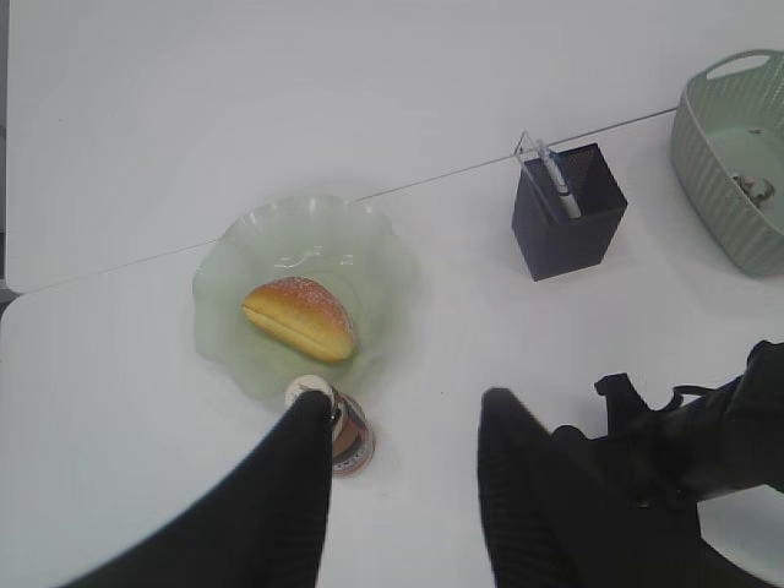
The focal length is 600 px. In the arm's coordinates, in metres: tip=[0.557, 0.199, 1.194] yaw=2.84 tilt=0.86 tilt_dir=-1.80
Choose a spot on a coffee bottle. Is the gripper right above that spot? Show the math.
Coffee bottle: at (349, 441)
Where the gripper would land: (437, 556)
Offset right in the picture ~ -0.063 m
Offset up in the picture ~ 0.074 m
Picture right, in the arm's axes = (cos(yaw), sin(yaw)) = (cos(2.84), sin(2.84)) = (-0.955, 0.297)
Picture up, in the arm's axes = (-sin(yaw), cos(yaw)) = (-0.297, -0.955)
Move = offset right * picture right + offset up * picture up = -0.063 * (-0.955, 0.297) + 0.074 * (-0.297, -0.955) = (0.038, -0.089) m
Target = tip + move = (0.557, 0.199) + (0.038, -0.089) = (0.595, 0.110) m
Length of the move = sqrt(0.038**2 + (-0.089)**2) = 0.097 m
Lined up (within 0.02 m)? 0.097 >= 0.02, so no
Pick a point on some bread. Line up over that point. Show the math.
Bread: at (299, 320)
Where the gripper would land: (437, 556)
Offset right in the picture ~ -0.119 m
Offset up in the picture ~ 0.190 m
Picture right, in the arm's axes = (cos(yaw), sin(yaw)) = (cos(2.84), sin(2.84)) = (-0.955, 0.297)
Picture up, in the arm's axes = (-sin(yaw), cos(yaw)) = (-0.297, -0.955)
Move = offset right * picture right + offset up * picture up = -0.119 * (-0.955, 0.297) + 0.190 * (-0.297, -0.955) = (0.057, -0.217) m
Target = tip + move = (0.557, 0.199) + (0.057, -0.217) = (0.614, -0.018) m
Length of the move = sqrt(0.057**2 + (-0.217)**2) = 0.224 m
Lined up before moving (within 0.02 m)? 0.224 >= 0.02, so no
